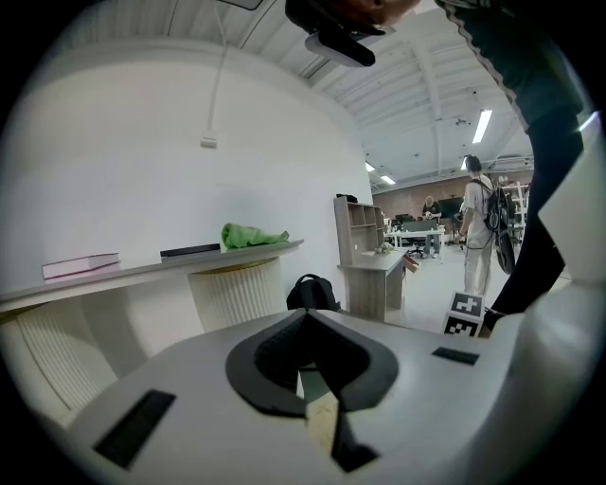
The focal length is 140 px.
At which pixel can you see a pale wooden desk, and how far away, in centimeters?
(374, 274), 103.2 centimeters

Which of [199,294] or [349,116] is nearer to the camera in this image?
[199,294]

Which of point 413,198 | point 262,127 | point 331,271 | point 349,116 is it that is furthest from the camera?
point 413,198

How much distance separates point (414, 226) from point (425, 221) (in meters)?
0.295

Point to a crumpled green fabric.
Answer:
(251, 235)

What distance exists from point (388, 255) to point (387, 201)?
522.7 centimetres

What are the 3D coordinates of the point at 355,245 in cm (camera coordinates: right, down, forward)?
(54.8, 5.5, 142.5)

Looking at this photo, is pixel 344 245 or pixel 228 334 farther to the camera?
pixel 344 245

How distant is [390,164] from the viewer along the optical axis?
354.0cm

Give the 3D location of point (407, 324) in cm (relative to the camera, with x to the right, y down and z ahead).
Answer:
(101.1, 80.9, 107.6)

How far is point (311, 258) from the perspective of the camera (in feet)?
3.305

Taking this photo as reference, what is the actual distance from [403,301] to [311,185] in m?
1.738

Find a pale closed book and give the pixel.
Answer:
(81, 266)

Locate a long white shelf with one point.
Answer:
(143, 272)

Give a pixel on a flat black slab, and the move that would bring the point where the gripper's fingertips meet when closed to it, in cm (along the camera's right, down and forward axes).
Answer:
(190, 250), offset (-27.6, -2.9, 18.2)

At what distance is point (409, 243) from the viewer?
3810mm

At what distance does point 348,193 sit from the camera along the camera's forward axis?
4.556 ft

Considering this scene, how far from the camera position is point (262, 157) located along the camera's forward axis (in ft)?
2.547

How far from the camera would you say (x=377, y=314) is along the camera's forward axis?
1.029 metres

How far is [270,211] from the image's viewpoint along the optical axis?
80.5 cm

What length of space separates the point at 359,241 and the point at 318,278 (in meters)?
0.869

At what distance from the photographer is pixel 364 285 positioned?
111.3 cm
